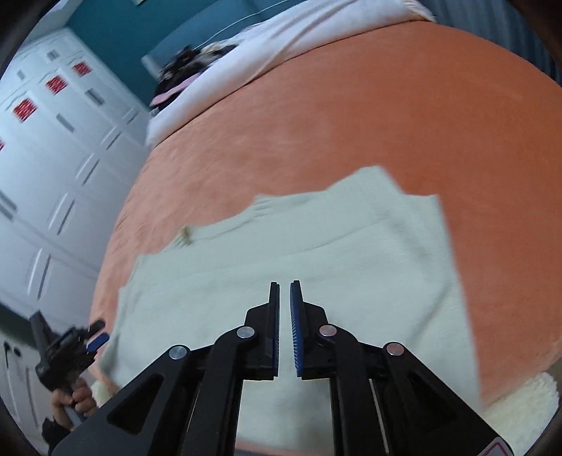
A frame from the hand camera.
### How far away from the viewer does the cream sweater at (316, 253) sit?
Approximately 201 mm.

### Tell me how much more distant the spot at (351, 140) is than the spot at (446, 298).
Approximately 132 mm.

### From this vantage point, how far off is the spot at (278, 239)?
Approximately 228 mm.

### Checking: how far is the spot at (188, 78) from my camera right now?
Approximately 887 mm.

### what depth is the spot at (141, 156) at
Approximately 1513 mm.

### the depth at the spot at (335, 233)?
Approximately 202 mm.

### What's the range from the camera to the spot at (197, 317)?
Approximately 228 mm.

